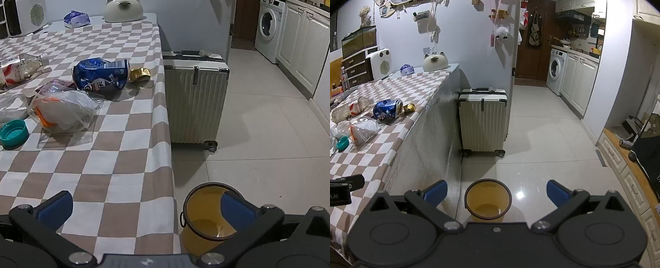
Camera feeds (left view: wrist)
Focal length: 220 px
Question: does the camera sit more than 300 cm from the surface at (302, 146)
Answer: Nope

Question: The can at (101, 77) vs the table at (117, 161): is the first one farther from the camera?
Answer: Yep

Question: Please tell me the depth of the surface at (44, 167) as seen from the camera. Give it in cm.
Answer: 26.2 cm

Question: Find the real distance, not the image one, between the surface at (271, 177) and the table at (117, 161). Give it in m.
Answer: 1.189 m

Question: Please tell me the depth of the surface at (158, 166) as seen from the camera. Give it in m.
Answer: 0.263 m

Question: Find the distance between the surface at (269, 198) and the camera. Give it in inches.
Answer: 43.4 in

